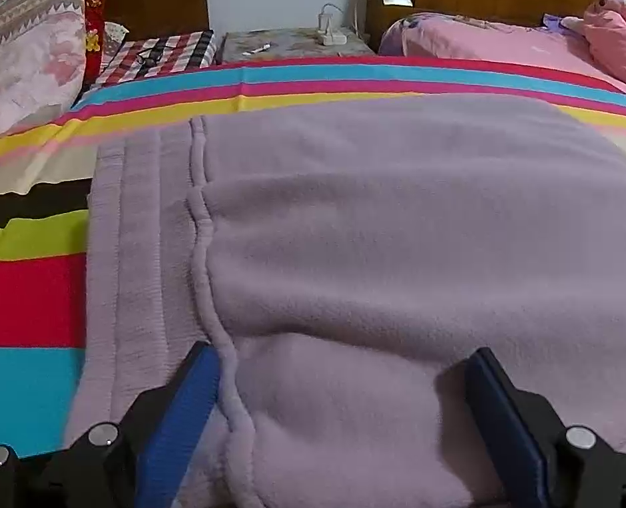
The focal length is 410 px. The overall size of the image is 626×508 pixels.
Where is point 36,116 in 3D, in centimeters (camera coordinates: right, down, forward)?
(-59.2, -28.9, 69.7)

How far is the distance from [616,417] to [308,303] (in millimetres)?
105

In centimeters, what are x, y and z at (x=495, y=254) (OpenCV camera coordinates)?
(6.7, 0.0, 14.1)

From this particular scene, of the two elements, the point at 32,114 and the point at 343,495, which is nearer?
the point at 343,495

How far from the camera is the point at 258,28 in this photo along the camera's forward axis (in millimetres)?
1417

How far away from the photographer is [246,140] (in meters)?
0.20

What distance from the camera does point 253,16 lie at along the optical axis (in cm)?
137.8

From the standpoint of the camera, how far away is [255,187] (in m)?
0.17

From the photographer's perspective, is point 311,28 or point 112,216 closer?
point 112,216

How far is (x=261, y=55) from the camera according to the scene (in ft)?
3.79

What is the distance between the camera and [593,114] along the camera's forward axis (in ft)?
1.29

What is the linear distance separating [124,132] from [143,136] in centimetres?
13.8

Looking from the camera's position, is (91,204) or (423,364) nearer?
(423,364)

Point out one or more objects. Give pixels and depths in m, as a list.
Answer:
- lilac fleece pants (401,255): 0.142 m
- small nightstand (294,46): 1.229 m

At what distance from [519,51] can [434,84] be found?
814mm

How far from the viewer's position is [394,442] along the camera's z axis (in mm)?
95

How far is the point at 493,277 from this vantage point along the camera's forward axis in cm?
13.4

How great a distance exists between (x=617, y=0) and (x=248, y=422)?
1631mm
